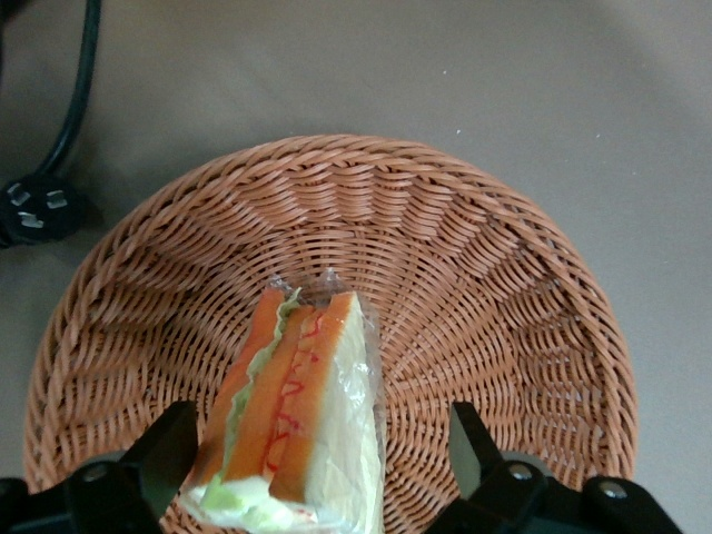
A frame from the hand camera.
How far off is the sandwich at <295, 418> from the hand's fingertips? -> Looks like 2.3 cm.
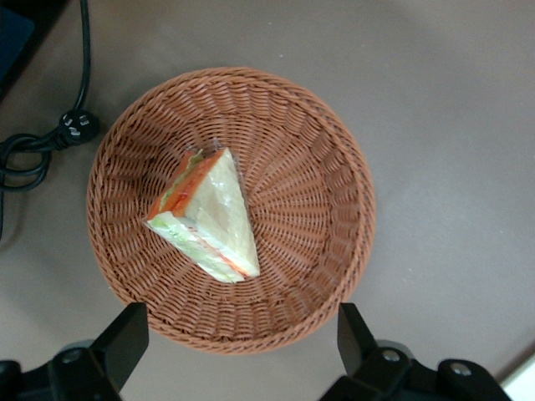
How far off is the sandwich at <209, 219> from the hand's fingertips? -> Looks like 12.0 cm.
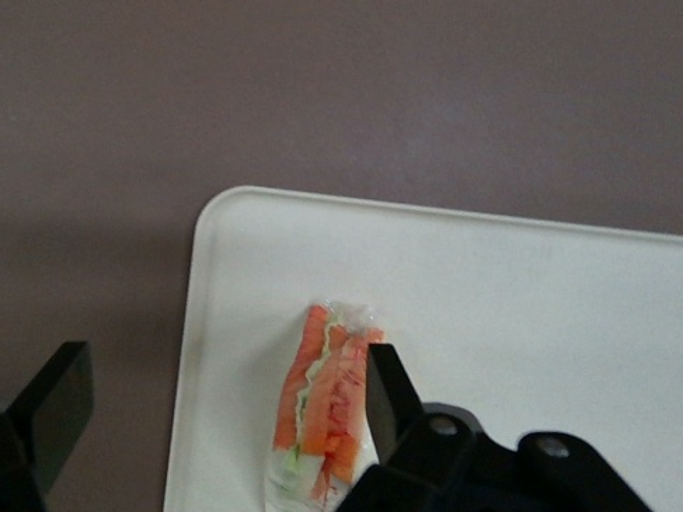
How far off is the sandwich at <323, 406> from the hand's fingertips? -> Looks like 13.9 cm.
